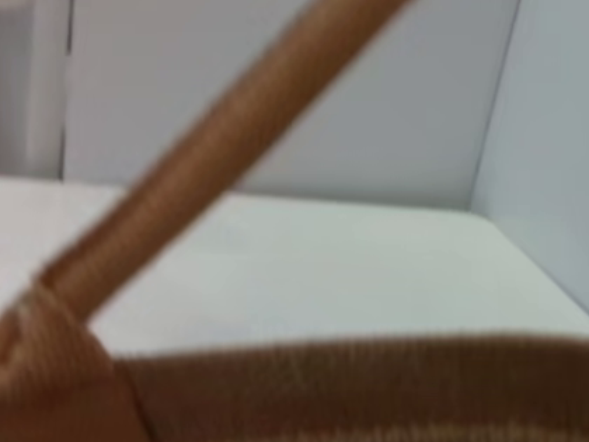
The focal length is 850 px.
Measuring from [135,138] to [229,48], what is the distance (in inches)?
4.54

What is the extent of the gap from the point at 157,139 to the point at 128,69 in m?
0.067

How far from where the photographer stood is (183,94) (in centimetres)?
76.2

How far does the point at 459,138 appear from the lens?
0.836m

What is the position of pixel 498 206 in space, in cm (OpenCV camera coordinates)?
(19.6, -1.3, 80.6)

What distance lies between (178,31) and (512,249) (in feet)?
1.166

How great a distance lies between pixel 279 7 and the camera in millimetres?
751

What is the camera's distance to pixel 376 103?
31.50 inches

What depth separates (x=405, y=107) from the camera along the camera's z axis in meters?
0.809

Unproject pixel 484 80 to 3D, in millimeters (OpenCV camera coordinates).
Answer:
(185, -137, 816)

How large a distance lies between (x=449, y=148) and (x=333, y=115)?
0.129 m

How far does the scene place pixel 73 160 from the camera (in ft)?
2.489

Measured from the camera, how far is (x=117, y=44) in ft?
2.408

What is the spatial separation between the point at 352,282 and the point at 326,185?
0.190m

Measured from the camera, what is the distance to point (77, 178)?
0.766m

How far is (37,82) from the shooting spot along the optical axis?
0.727 meters

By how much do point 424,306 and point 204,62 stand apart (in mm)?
297

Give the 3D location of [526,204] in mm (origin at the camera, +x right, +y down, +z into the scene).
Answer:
(209, -15, 756)
